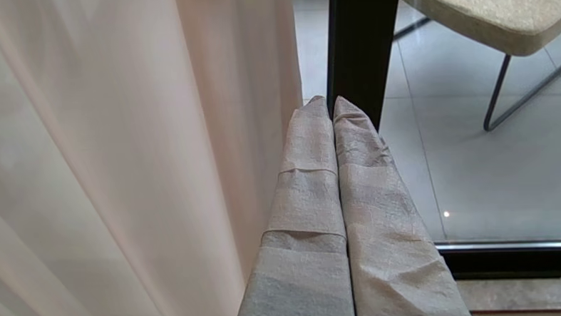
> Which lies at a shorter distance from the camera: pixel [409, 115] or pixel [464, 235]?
pixel [464, 235]
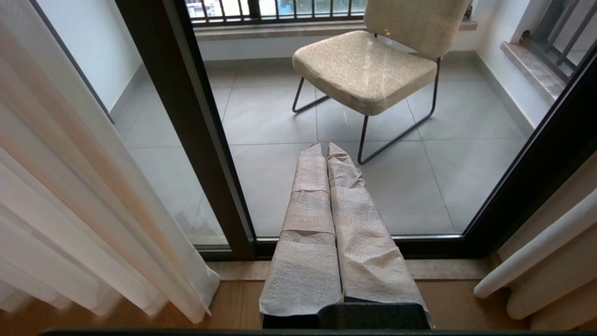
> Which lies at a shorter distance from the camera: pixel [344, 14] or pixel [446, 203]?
pixel [446, 203]
